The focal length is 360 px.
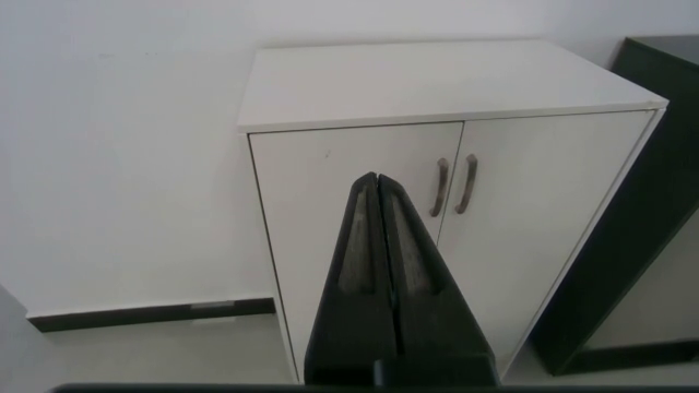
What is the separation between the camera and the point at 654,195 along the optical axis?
0.62m

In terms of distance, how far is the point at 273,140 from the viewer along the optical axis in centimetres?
41.1

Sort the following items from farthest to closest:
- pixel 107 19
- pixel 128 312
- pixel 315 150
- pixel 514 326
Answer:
pixel 128 312 > pixel 514 326 > pixel 107 19 > pixel 315 150

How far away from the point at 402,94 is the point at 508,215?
25.8 centimetres

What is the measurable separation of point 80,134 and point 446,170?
67.3cm

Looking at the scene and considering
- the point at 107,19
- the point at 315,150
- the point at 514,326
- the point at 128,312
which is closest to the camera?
the point at 315,150

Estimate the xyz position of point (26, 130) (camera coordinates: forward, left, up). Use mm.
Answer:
(648, 596, 132)

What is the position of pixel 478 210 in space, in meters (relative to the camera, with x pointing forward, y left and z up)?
(0.535, -0.196, -0.013)

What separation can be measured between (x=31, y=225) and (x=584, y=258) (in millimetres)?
1251

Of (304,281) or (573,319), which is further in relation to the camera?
(573,319)

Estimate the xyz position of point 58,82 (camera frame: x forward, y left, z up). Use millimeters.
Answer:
(601, 498, 204)

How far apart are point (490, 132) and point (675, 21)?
540 millimetres

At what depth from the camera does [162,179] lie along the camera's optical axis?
0.75 metres

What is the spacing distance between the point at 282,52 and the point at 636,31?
25.92 inches

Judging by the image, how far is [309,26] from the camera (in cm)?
59.0

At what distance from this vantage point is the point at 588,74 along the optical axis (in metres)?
0.52

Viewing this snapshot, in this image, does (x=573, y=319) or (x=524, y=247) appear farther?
(x=573, y=319)

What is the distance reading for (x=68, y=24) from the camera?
0.55 metres

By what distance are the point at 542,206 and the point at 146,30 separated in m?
0.69

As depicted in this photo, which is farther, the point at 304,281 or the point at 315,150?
the point at 304,281

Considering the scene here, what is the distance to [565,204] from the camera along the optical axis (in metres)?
0.55

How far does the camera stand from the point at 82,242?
84.0cm

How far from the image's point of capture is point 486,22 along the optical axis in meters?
0.62
